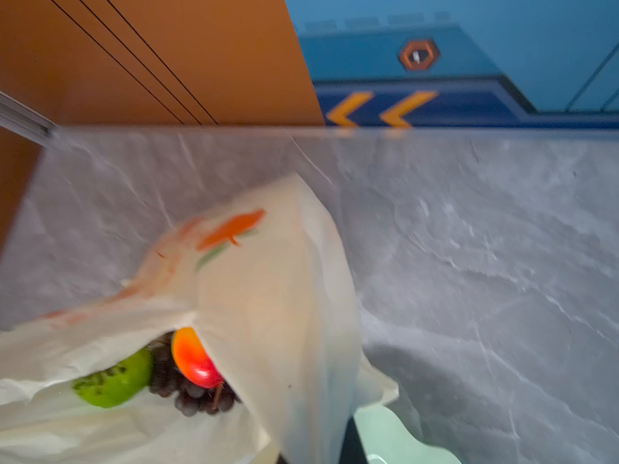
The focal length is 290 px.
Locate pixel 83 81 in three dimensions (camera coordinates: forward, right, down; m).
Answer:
(0.483, -0.360, -0.227)

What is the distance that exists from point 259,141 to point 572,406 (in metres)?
0.51

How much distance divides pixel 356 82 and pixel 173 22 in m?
0.23

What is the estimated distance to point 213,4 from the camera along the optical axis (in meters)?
0.31

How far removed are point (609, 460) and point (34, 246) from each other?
84.9 cm

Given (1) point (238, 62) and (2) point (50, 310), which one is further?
(2) point (50, 310)

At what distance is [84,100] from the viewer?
54.1cm

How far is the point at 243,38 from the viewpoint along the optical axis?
0.34 meters

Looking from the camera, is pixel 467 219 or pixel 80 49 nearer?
pixel 467 219

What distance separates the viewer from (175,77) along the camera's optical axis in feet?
1.41

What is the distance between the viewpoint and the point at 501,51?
0.29 metres

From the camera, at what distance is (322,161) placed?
43.9 centimetres

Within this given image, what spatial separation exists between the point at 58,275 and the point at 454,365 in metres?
0.62

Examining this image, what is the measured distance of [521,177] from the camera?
1.176 feet

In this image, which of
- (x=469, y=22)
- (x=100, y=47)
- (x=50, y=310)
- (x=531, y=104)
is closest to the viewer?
(x=469, y=22)

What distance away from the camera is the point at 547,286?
0.32m

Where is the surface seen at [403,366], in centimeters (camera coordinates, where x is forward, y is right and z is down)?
(34.4, 11.2, 14.8)
